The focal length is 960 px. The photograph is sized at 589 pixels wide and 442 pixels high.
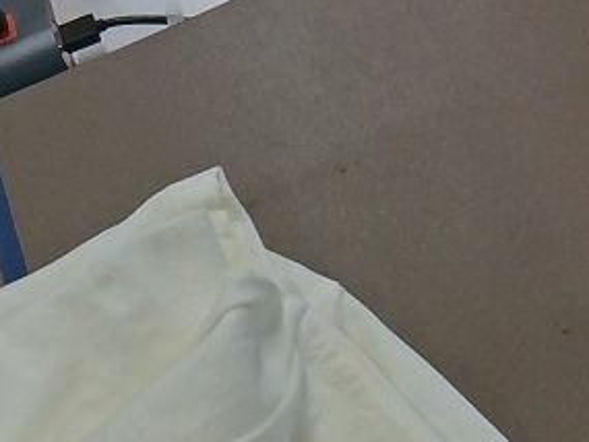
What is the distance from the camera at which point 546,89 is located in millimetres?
346

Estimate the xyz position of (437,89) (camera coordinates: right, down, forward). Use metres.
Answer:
(0.049, -0.046, 0.350)

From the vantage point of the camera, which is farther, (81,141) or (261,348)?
(81,141)

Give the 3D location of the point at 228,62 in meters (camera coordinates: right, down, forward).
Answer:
(-0.025, -0.059, 0.361)

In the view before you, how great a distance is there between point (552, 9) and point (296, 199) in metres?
0.110

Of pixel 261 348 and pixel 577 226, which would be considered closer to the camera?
pixel 261 348

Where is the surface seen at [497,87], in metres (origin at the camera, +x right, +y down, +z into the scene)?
(0.069, -0.046, 0.348)

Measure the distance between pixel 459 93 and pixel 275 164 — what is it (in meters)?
0.068

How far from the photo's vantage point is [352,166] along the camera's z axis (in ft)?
1.135

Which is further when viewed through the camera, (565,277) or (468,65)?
(468,65)

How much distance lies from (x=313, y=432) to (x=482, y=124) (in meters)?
0.122

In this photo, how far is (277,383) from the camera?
28.8 cm

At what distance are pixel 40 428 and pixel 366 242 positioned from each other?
0.130m

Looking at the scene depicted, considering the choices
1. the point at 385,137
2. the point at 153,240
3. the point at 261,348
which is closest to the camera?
the point at 261,348

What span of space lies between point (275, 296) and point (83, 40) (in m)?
0.218

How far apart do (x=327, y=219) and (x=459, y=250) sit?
46 millimetres

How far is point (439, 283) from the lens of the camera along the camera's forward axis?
1.092ft

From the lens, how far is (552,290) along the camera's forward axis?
0.329 m

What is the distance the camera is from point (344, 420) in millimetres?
314

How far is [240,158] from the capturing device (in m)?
0.351

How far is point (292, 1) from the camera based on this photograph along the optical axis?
1.194 ft

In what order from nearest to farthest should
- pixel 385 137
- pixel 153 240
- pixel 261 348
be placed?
pixel 261 348 → pixel 153 240 → pixel 385 137

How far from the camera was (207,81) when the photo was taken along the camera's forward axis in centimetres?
36.0
